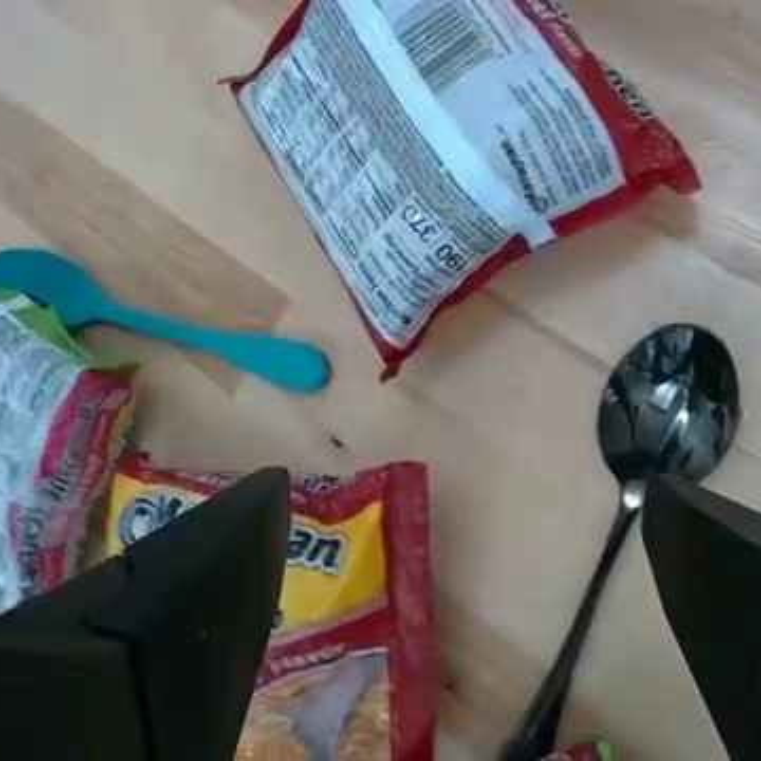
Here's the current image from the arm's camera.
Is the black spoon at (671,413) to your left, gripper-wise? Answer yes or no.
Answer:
No.
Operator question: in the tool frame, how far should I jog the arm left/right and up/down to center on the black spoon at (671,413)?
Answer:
Right 6.5 cm / down 2.1 cm.
